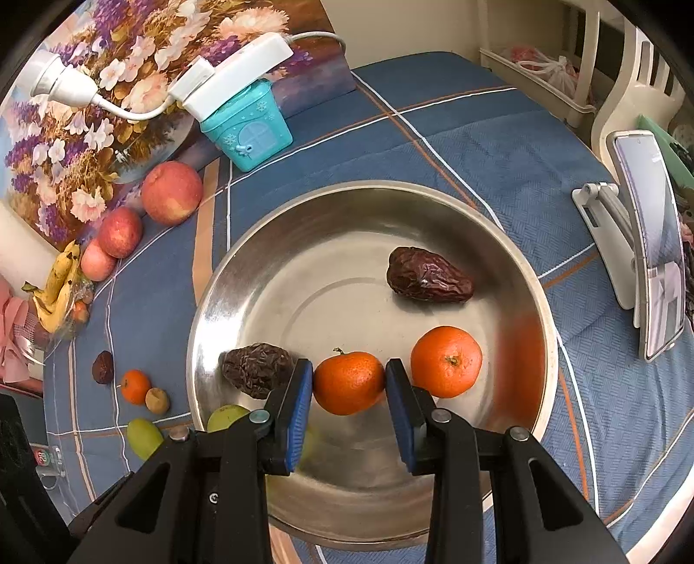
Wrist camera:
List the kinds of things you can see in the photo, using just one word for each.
bowl, mandarins, dates, apples, bananas, tablecloth, phone, stand, gripper, painting, basket, chair, cable

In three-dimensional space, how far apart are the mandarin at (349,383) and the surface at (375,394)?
0.014 metres

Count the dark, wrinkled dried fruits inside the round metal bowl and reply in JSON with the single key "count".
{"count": 2}

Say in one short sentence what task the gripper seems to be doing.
The gripper seems to be picking up or placing an orange fruit in a metal bowl.

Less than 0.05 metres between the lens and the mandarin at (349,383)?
No

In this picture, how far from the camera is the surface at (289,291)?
0.189 metres

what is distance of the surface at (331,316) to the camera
0.176 metres

